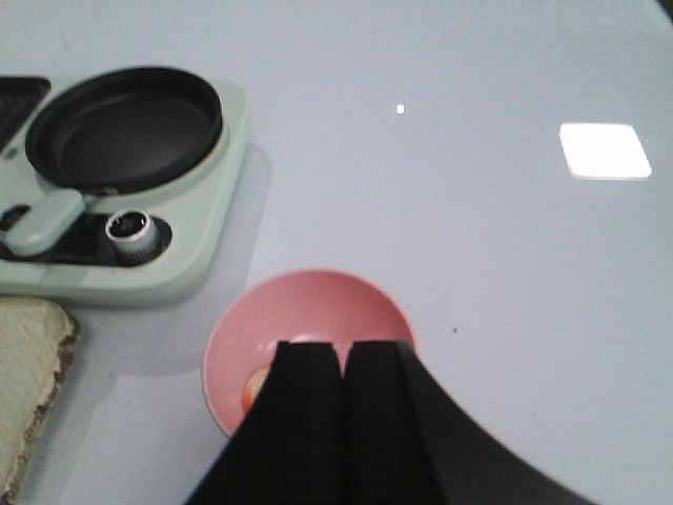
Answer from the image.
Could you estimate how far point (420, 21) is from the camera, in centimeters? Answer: 69 centimeters.
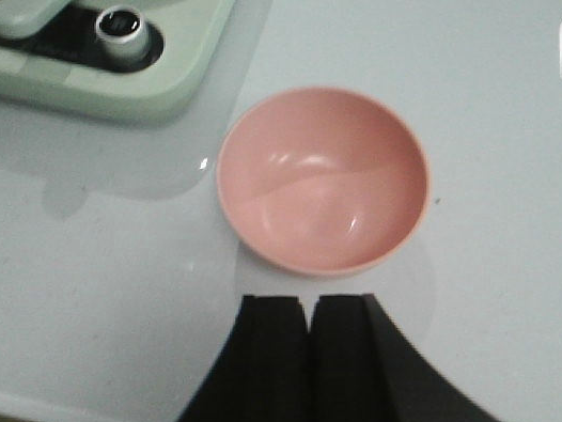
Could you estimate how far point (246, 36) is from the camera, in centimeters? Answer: 45 centimeters.
